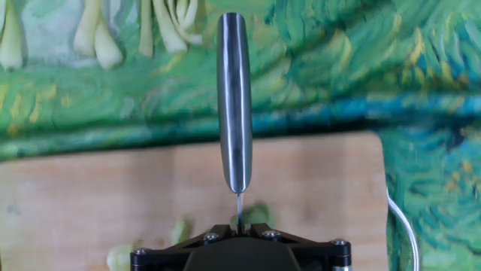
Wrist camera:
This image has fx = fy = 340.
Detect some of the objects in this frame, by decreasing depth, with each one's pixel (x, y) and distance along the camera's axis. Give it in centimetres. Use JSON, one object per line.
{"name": "chopped green vegetable piece", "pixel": [258, 213], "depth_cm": 29.7}
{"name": "chopped green vegetable piece", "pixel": [183, 229], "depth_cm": 29.2}
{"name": "wooden cutting board", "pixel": [59, 213], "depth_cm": 29.1}

